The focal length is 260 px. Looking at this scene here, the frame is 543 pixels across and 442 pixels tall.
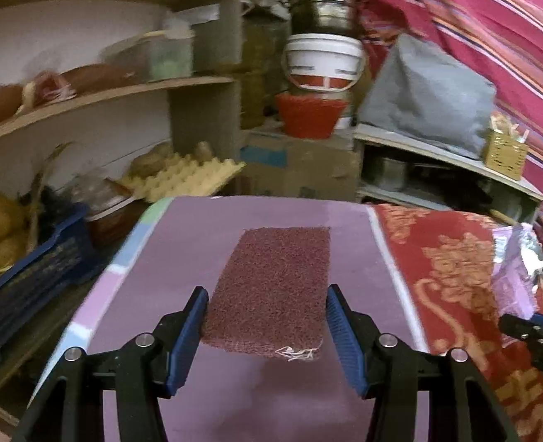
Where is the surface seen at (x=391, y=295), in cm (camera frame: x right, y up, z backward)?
(13.8, -8.5, -26.3)

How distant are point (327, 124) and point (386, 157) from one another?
252 mm

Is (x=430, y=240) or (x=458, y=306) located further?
(x=430, y=240)

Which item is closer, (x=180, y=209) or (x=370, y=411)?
(x=370, y=411)

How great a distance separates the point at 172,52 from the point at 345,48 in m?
0.61

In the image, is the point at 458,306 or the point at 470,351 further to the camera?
the point at 458,306

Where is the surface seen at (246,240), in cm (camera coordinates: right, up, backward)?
(-1.5, -1.1, -14.9)

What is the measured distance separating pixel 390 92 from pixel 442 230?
63.7 centimetres

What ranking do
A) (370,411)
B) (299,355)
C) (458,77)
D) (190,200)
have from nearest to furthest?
(299,355)
(370,411)
(190,200)
(458,77)

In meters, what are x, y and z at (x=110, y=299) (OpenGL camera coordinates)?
(-0.186, -0.089, -0.243)

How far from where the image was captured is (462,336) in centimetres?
20.3

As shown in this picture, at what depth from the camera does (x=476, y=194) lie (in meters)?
0.73

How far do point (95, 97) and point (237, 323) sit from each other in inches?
15.06

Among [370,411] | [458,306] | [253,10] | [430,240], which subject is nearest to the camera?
[370,411]

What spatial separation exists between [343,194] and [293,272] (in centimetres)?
59.7

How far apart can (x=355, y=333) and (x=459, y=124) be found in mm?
888

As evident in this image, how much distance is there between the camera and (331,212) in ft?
1.32

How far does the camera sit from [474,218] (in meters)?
0.41

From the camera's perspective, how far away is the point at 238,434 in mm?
139

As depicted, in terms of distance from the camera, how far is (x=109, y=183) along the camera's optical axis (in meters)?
0.49

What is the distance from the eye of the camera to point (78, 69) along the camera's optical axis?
1.013 feet

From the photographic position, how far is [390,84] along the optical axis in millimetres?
758

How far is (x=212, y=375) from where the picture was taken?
18.3 cm
